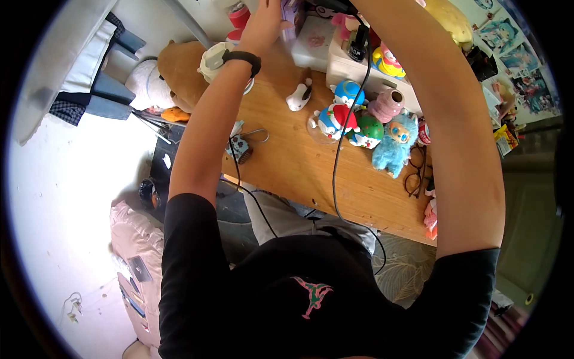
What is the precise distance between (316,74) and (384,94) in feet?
0.686

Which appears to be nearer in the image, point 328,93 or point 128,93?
point 328,93

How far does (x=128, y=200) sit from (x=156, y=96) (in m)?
0.836

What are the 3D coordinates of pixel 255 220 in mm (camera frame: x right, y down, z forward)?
(-123, 174, 642)

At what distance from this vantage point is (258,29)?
0.259 meters

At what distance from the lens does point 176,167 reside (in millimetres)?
227

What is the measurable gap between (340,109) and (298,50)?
0.671 feet

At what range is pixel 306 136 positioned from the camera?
0.440 metres

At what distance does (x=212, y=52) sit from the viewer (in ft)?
1.037

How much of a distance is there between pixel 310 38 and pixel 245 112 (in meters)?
0.260

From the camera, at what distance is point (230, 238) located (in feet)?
4.070

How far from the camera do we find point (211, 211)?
24.0cm

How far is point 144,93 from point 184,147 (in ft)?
3.269

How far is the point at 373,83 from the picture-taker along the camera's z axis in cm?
32.3

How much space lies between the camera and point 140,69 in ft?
2.291

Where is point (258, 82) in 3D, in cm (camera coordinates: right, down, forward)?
(-8.5, -24.3, 45.6)

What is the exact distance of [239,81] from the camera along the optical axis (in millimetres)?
278

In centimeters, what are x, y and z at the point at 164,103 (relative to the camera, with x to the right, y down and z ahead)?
(-78.0, -42.8, 89.9)

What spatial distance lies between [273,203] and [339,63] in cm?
51.0
